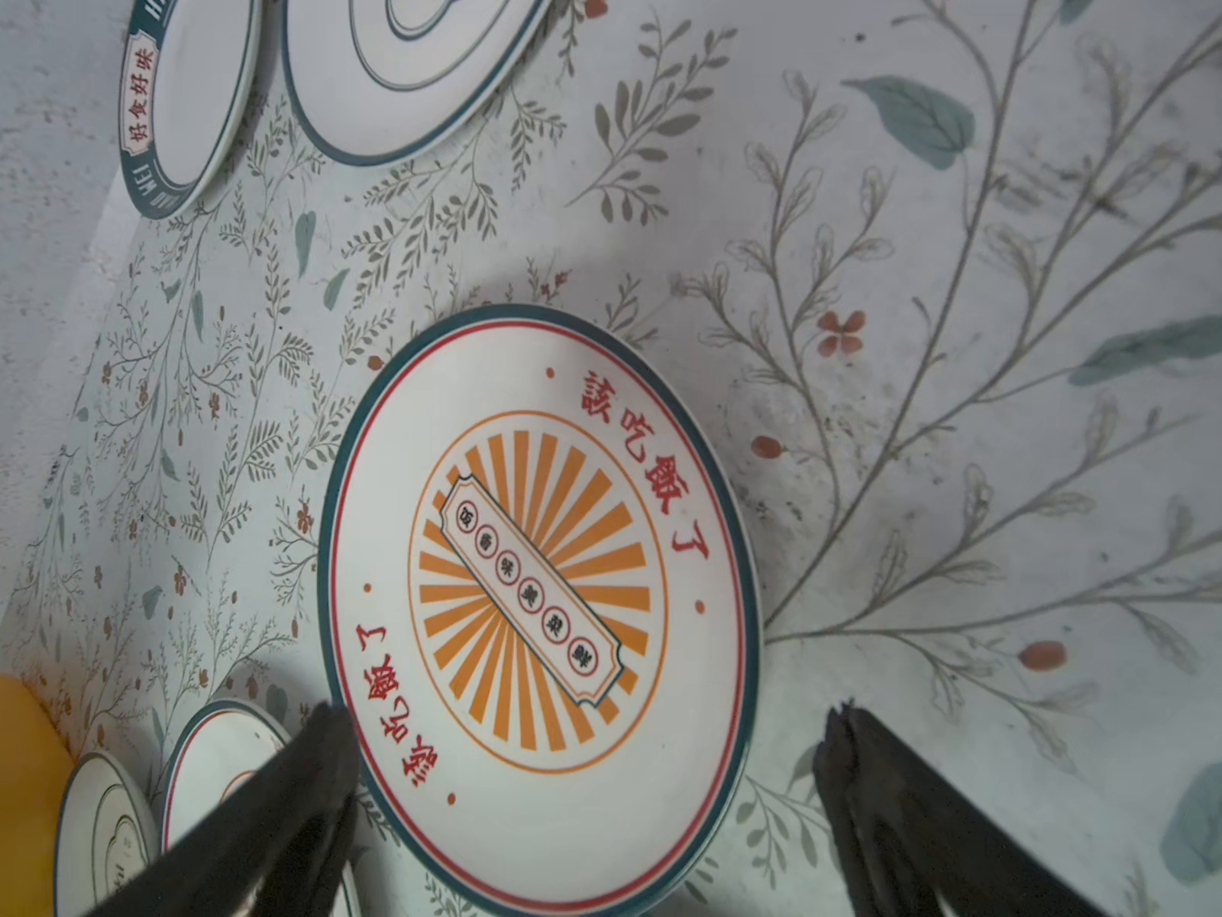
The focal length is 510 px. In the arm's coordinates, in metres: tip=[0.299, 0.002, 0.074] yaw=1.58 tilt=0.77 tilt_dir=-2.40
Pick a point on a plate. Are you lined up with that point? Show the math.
Plate: at (540, 587)
Where the gripper would land if lowered straight down: (700, 658)
Gap right in the picture ≈ -0.059 m
Gap up in the picture ≈ 0.012 m
Picture right, in the arm's axes = (cos(yaw), sin(yaw)) = (cos(1.58), sin(1.58)) = (-0.009, 1.000)
Picture up, in the arm's axes = (-sin(yaw), cos(yaw)) = (-1.000, -0.009)
Move = gap right · picture right + gap up · picture up = -0.059 · (-0.009, 1.000) + 0.012 · (-1.000, -0.009) = (-0.011, -0.059) m
New position = tip + move = (0.299, 0.002) + (-0.011, -0.059) = (0.288, -0.057) m
Distance to move = √((-0.011)² + (-0.059)²) = 0.060 m
Lined up (within 0.02 m)? 0.060 ≥ 0.02, so no
